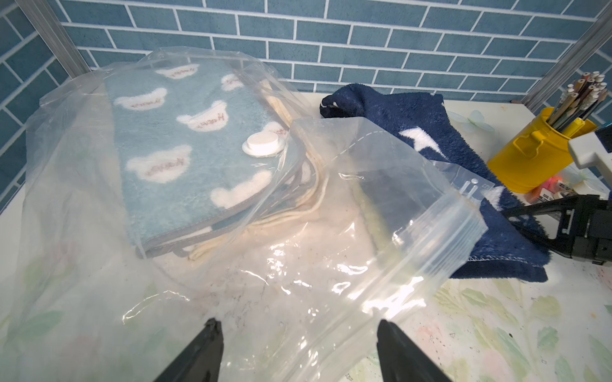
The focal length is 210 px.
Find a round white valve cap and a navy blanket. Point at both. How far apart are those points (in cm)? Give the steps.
Round white valve cap: at (264, 144), depth ~ 28.3 cm
Navy blanket: at (411, 114), depth ~ 39.6 cm
Difference in the image plane ~ 26.6 cm
Depth difference = 39.6 - 28.3 = 11.3 cm
Distance = sqrt(difference in the image plane**2 + depth difference**2) = sqrt(26.6**2 + 11.3**2) = 28.9 cm
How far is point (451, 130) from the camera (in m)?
0.377
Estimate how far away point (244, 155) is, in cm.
27.9
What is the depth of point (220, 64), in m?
0.401
